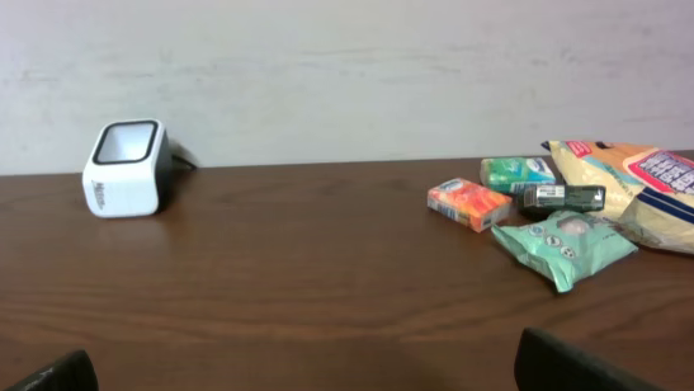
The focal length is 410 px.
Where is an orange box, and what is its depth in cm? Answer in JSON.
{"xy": [470, 201], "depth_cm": 43.0}
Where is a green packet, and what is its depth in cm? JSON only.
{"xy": [565, 245], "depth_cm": 35.1}
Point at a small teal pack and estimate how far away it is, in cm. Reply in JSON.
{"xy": [517, 172], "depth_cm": 47.6}
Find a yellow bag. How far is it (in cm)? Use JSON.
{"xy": [641, 172], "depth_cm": 41.9}
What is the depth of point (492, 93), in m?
0.55
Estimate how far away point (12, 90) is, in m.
0.58
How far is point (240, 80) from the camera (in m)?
0.56
